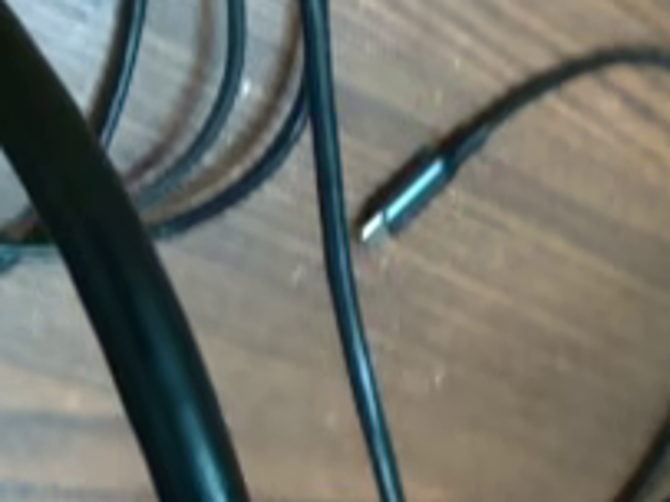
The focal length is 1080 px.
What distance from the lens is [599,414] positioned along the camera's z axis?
1.070 ft

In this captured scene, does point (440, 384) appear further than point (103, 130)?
Yes

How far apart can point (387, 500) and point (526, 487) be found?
4.8 cm

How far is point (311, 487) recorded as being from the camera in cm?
28.4

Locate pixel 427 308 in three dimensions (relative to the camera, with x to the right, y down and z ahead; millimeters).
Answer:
(25, 15, 289)

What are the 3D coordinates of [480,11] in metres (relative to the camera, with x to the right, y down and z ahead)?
(0.037, -0.062, 0.277)

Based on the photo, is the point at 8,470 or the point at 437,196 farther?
the point at 437,196

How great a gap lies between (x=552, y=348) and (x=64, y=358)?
14.1 cm

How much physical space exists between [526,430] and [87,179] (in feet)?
0.871

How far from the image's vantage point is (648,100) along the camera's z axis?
309 millimetres

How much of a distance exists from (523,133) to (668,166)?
2.14 inches

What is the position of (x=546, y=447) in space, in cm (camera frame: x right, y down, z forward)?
(6.2, 5.8, 31.9)

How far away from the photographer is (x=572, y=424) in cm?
32.2

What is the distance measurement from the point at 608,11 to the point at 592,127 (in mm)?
32

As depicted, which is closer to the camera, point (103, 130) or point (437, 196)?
point (103, 130)

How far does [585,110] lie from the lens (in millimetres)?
300

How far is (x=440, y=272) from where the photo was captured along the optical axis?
0.289 m

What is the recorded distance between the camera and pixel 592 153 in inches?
11.97

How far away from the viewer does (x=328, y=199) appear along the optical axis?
0.874 ft

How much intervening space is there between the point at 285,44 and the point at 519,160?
7.7 centimetres

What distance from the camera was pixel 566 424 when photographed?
12.63 inches
